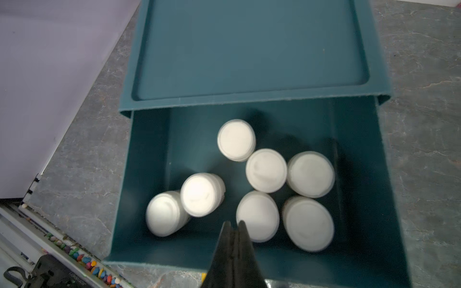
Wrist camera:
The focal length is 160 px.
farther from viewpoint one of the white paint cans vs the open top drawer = the open top drawer
